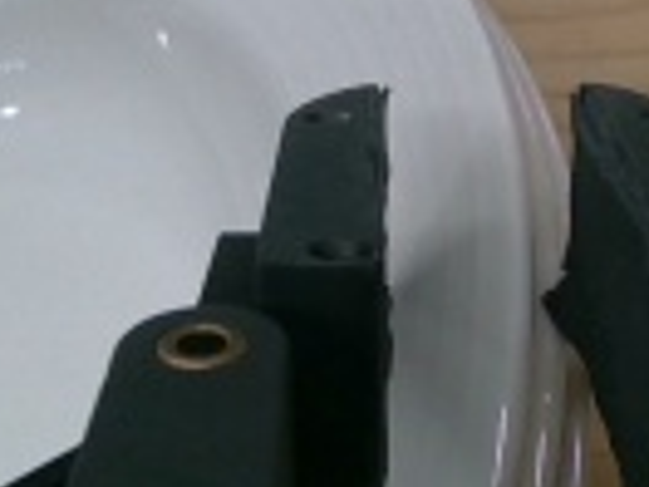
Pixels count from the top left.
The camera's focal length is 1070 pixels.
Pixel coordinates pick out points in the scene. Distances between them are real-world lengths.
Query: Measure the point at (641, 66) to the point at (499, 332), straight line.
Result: 9.9 centimetres
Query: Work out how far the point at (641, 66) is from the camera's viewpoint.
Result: 17.5 centimetres
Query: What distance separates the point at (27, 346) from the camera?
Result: 17.6 centimetres
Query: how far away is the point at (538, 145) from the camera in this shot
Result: 10.7 centimetres
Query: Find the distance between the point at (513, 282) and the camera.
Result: 9.2 centimetres
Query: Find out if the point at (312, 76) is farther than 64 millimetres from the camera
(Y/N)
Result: Y
